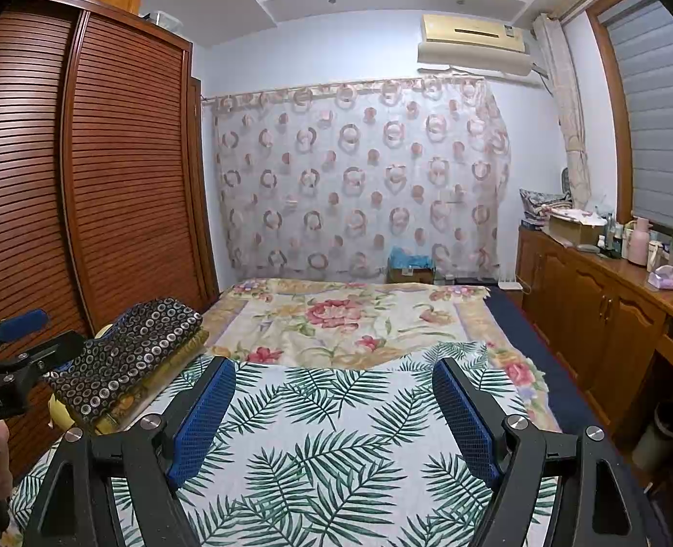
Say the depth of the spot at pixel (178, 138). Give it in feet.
The z-distance from the camera to the spot at pixel (178, 138) is 4 feet.
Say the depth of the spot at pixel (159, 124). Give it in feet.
The z-distance from the camera to the spot at pixel (159, 124) is 4 feet.
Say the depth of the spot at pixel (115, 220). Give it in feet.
The z-distance from the camera to the spot at pixel (115, 220) is 3 feet.
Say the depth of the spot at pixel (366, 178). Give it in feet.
The z-distance from the camera to the spot at pixel (366, 178) is 6 feet.
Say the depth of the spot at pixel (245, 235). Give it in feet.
The z-distance from the camera to the spot at pixel (245, 235) is 7 feet.
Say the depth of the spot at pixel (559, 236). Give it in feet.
The z-distance from the camera to the spot at pixel (559, 236) is 4 feet.
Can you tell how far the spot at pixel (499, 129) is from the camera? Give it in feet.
The z-distance from the camera to the spot at pixel (499, 129) is 5 feet.
